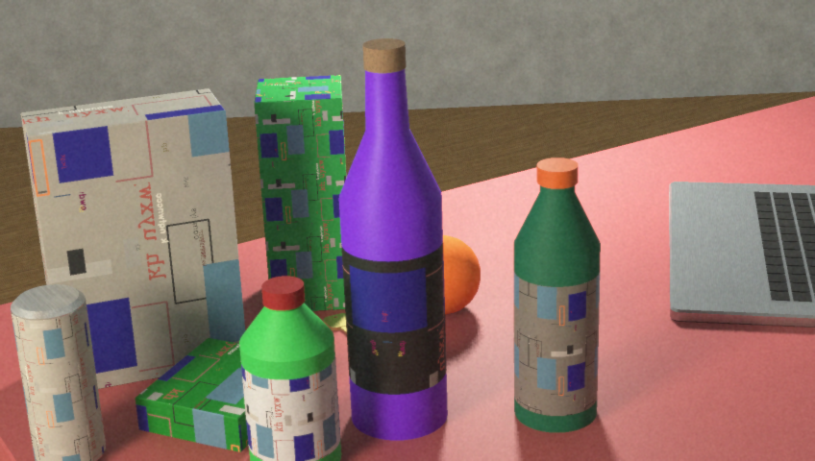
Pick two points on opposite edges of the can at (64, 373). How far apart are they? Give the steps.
True size ≈ 5.1 cm
Endpoints: (22, 379), (94, 369)
Size in the image = √((94 − 22)² + (379 − 369)²) = 73 px
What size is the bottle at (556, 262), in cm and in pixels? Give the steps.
True size ≈ 21.3 cm
Endpoints: (556, 157), (556, 432)
Size in the image = 432 − 157 = 275 px
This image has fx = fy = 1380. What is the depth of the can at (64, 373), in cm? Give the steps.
Distance from the camera = focal length × true size ÷ size in the image = 1380 × 5.1 ÷ 73 = 96.4 cm
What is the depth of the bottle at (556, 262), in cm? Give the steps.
Distance from the camera = focal length × true size ÷ size in the image = 1380 × 21.3 ÷ 275 = 106.9 cm
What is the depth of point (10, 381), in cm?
116.4
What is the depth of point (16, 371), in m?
1.181
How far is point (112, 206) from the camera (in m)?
1.094
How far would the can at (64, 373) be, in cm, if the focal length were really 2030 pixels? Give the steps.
Distance from the camera = focal length × true size ÷ size in the image = 2030 × 5.1 ÷ 73 = 141.8 cm
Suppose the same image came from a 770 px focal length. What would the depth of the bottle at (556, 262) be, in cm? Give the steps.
Distance from the camera = focal length × true size ÷ size in the image = 770 × 21.3 ÷ 275 = 59.6 cm
